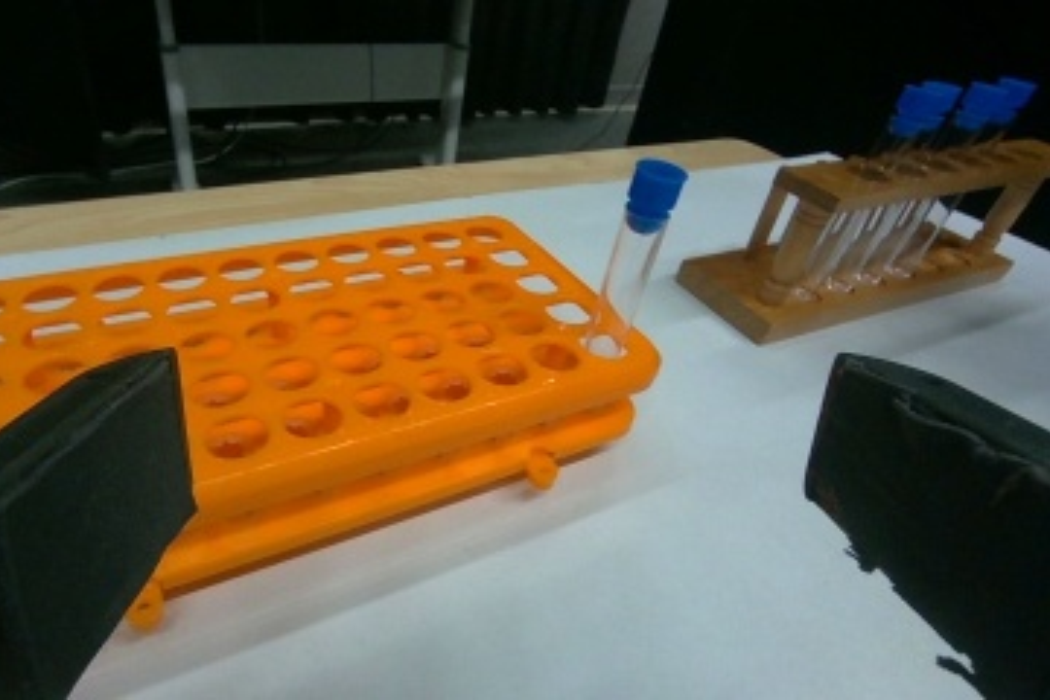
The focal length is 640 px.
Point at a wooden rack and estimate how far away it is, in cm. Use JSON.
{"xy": [745, 281], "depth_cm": 35.7}
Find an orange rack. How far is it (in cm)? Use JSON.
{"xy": [398, 383], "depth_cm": 20.7}
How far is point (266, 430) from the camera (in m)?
0.186
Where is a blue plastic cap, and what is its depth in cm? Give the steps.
Pixel: (657, 182)
Edge pixels: (646, 218), (665, 163)
Apparent size = sqrt((665 - 646)^2 + (218 - 163)^2) = 58 px
Actual size ≈ 1.8 cm
Distance from the camera = focal length * actual size / apparent size = 640 * 1.8 / 58 = 19.9 cm
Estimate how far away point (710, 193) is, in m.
0.495
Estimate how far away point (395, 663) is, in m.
0.184
